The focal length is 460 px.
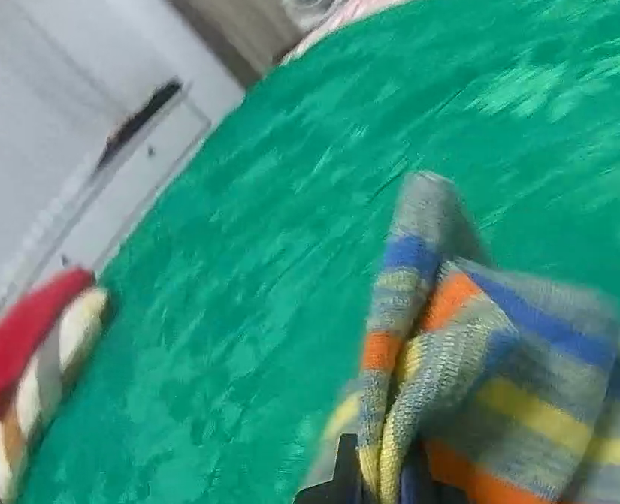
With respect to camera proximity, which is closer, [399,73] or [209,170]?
[399,73]

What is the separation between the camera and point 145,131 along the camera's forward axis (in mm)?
2037

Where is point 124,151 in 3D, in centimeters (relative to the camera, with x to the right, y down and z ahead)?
(-86.3, -48.5, 200.4)

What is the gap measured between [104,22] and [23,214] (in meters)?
1.058

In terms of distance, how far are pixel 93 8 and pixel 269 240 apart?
7.171ft

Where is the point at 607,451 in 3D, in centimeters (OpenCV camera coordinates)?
(10.6, 6.9, 13.0)

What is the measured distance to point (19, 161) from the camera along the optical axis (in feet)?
6.965

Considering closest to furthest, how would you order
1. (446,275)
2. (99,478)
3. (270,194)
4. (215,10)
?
(446,275)
(99,478)
(270,194)
(215,10)

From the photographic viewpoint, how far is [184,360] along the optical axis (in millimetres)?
390

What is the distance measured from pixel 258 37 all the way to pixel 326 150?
1.836 metres

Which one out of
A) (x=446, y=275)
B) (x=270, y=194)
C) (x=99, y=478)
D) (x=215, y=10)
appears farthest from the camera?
(x=215, y=10)

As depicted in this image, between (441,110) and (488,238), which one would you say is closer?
(488,238)

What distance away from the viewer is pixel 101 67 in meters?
2.215

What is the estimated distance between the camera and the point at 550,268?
0.710 ft

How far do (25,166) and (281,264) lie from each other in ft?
7.827

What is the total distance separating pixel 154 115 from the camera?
2.055 meters

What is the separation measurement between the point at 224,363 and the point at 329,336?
10.2 centimetres

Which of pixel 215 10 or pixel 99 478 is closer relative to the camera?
pixel 99 478

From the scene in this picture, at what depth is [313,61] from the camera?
34.35 inches

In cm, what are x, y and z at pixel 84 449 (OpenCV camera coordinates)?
(-25.1, 19.8, 42.5)

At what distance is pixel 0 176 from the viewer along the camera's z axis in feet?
6.787

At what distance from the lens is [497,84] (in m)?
0.378

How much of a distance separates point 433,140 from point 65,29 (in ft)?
7.874
